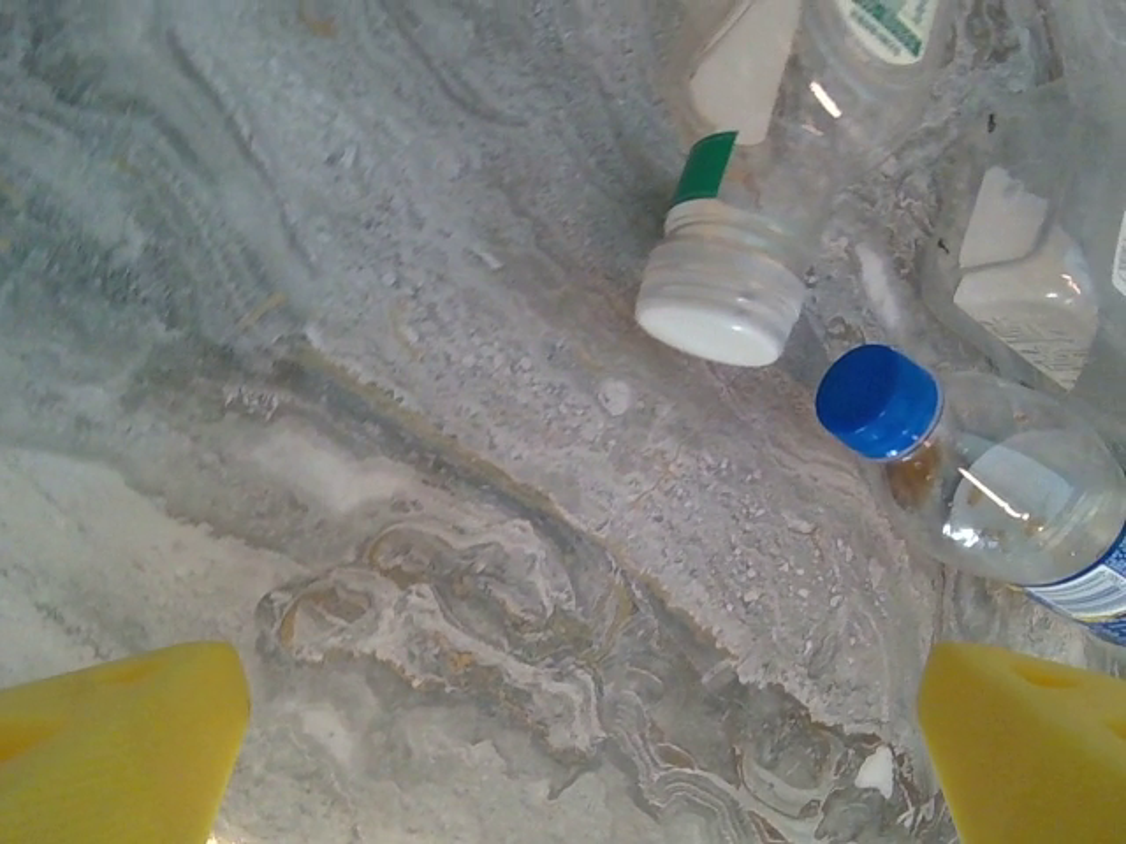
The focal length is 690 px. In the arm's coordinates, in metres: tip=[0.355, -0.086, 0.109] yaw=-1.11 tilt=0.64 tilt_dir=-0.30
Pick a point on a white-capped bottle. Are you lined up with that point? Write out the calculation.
White-capped bottle: at (713, 303)
Where the gripper would land if lowered vertically: (414, 560)
Offset right in the picture ≈ 0.060 m
Offset up in the picture ≈ 0.063 m
Picture right, in the arm's axes = (cos(yaw), sin(yaw)) = (cos(-1.11), sin(-1.11)) = (0.445, -0.896)
Picture up, in the arm's axes = (-sin(yaw), cos(yaw)) = (0.896, 0.445)
Move = offset right × picture right + offset up × picture up = 0.060 × (0.445, -0.896) + 0.063 × (0.896, 0.445) = (0.083, -0.026) m
New position = tip + move = (0.355, -0.086) + (0.083, -0.026) = (0.438, -0.112) m
Length of the move = √(0.083² + (-0.026)²) = 0.087 m
Lined up (within 0.02 m)? 0.087 ≥ 0.02, so no
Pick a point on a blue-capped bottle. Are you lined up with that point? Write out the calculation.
Blue-capped bottle: at (984, 502)
Where the gripper would land if lowered vertically: (414, 560)
Offset right in the picture ≈ 0.173 m
Offset up in the picture ≈ 0.009 m
Picture right, in the arm's axes = (cos(yaw), sin(yaw)) = (cos(-1.11), sin(-1.11)) = (0.445, -0.896)
Picture up, in the arm's axes = (-sin(yaw), cos(yaw)) = (0.896, 0.445)
Move = offset right × picture right + offset up × picture up = 0.173 × (0.445, -0.896) + 0.009 × (0.896, 0.445) = (0.085, -0.151) m
New position = tip + move = (0.355, -0.086) + (0.085, -0.151) = (0.440, -0.237) m
Length of the move = √(0.085² + (-0.151)²) = 0.173 m
Lined up (within 0.02 m)? 0.173 ≥ 0.02, so no
